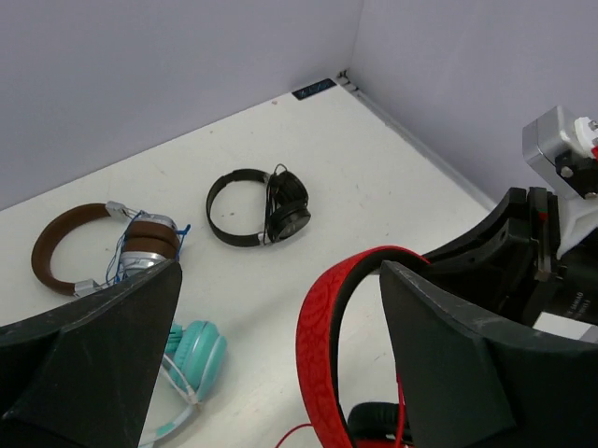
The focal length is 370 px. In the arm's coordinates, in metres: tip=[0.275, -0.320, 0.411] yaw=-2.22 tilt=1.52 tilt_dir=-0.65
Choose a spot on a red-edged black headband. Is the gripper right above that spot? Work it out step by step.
Red-edged black headband: at (324, 303)
Going straight down, the gripper lands at: (257, 422)
Offset right in the picture ≈ 0.035 m
Offset up in the picture ≈ 0.028 m
Picture right, in the arm's axes = (cos(yaw), sin(yaw)) = (cos(-2.22), sin(-2.22)) = (-0.605, -0.797)
Picture up, in the arm's axes = (-sin(yaw), cos(yaw)) = (0.797, -0.605)
Move = offset right × picture right + offset up × picture up = 0.035 × (-0.605, -0.797) + 0.028 × (0.797, -0.605) = (0.001, -0.045) m
Target = tip + move = (0.275, -0.320) + (0.001, -0.045) = (0.276, -0.365) m
Distance to move = √(0.001² + (-0.045)²) = 0.045 m
Lined up (within 0.02 m)? 0.045 ≥ 0.02, so no
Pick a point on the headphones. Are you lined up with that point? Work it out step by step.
Headphones: at (287, 215)
Going straight down, the gripper lands at: (257, 422)
Offset right in the picture ≈ 0.026 m
Offset up in the picture ≈ 0.275 m
Picture right, in the arm's axes = (cos(yaw), sin(yaw)) = (cos(-2.22), sin(-2.22)) = (-0.605, -0.797)
Picture up, in the arm's axes = (-sin(yaw), cos(yaw)) = (0.797, -0.605)
Move = offset right × picture right + offset up × picture up = 0.026 × (-0.605, -0.797) + 0.275 × (0.797, -0.605) = (0.203, -0.187) m
Target = tip + move = (0.275, -0.320) + (0.203, -0.187) = (0.478, -0.507) m
Distance to move = √(0.203² + (-0.187)²) = 0.276 m
Lined up (within 0.02 m)? 0.276 ≥ 0.02, so no
